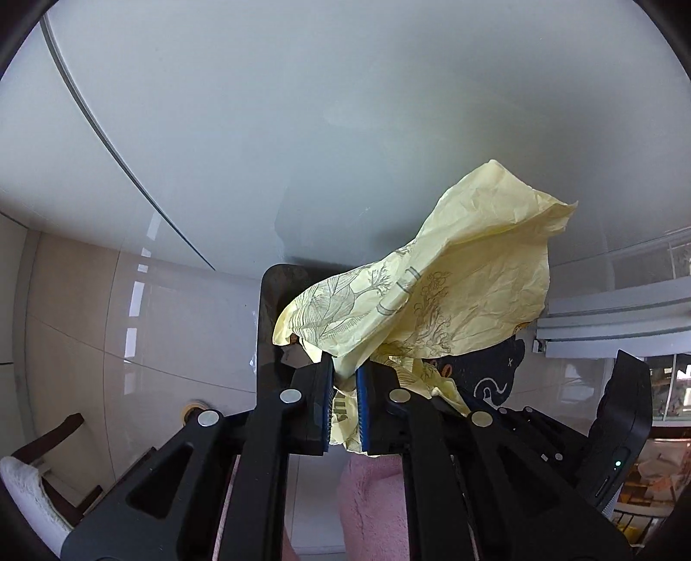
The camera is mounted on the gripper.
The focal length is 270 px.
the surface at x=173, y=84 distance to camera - 7 cm
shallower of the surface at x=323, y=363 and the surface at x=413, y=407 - The surface at x=413, y=407
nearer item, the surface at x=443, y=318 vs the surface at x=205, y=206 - The surface at x=443, y=318
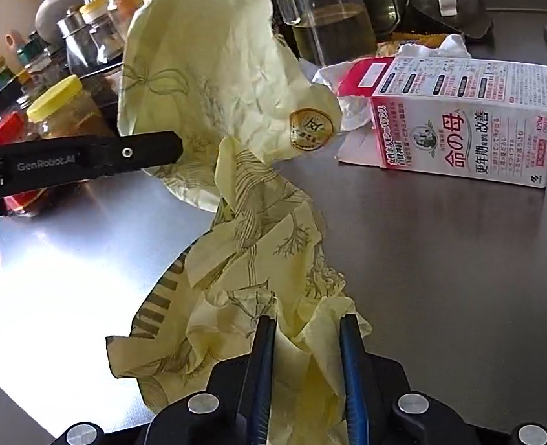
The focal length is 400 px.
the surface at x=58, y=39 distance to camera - 48 cm
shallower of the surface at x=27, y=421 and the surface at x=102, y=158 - The surface at x=102, y=158
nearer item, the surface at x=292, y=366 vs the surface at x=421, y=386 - The surface at x=292, y=366
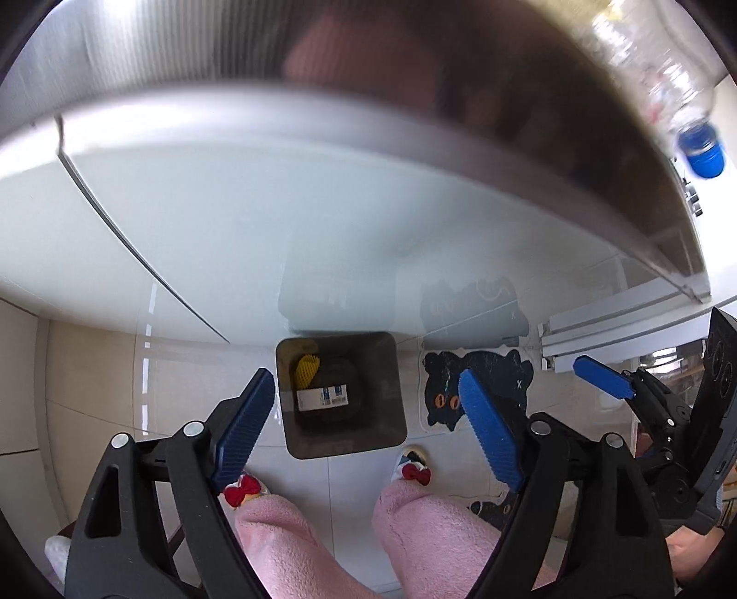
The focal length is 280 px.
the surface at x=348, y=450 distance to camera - 41 cm
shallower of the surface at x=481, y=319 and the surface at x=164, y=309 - The surface at x=164, y=309
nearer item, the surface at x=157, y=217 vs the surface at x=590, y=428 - The surface at x=157, y=217
